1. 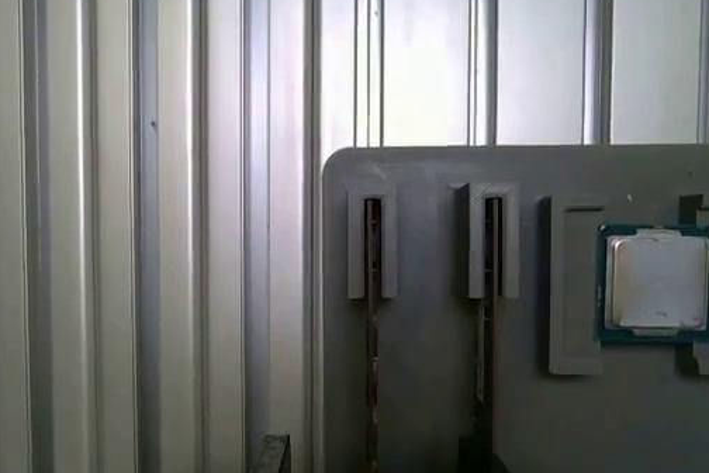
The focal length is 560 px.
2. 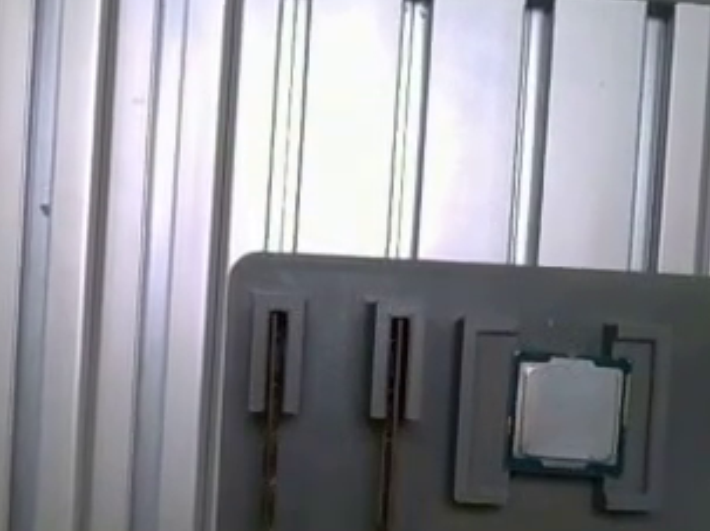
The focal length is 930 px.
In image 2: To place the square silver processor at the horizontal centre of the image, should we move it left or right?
left
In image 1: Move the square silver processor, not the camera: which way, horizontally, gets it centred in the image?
left
